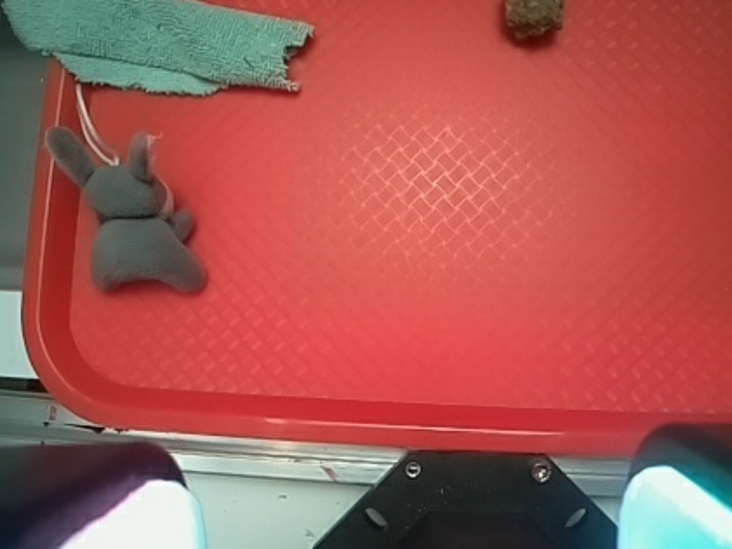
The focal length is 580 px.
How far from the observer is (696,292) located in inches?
10.66

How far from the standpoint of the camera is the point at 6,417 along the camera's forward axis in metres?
0.30

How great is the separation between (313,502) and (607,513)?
0.14 meters

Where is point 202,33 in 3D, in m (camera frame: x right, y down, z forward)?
(-0.083, -0.122, 0.289)

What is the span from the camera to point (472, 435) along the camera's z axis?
26.3 cm

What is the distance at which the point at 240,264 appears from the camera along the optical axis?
11.52 inches

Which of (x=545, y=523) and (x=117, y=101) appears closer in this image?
(x=545, y=523)

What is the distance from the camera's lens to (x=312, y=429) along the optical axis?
27.3 centimetres

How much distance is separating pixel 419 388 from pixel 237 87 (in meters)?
0.18

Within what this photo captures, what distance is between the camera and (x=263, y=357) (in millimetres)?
288

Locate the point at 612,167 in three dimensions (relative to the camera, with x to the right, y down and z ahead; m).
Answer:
(0.124, -0.054, 0.281)

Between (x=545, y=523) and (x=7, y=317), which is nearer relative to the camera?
(x=545, y=523)

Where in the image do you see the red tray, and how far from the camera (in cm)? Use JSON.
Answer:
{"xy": [437, 410], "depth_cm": 27.4}

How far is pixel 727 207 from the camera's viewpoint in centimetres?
27.3

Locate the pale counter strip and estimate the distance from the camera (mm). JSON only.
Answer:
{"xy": [299, 463], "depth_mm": 284}

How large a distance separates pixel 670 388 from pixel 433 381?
114mm

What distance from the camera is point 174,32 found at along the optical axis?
0.960 feet

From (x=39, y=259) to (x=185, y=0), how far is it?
0.15 metres
